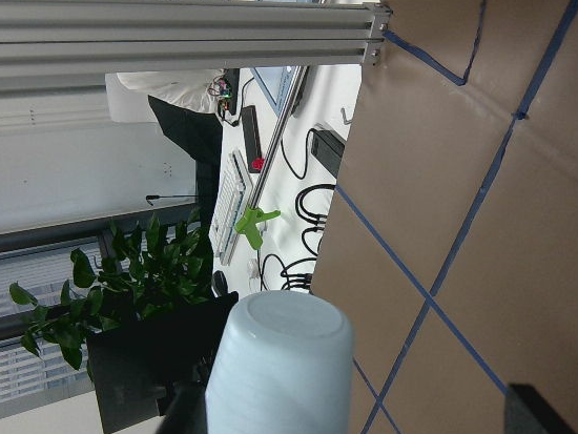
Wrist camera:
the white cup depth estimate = 7.5 in.
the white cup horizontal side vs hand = Left.
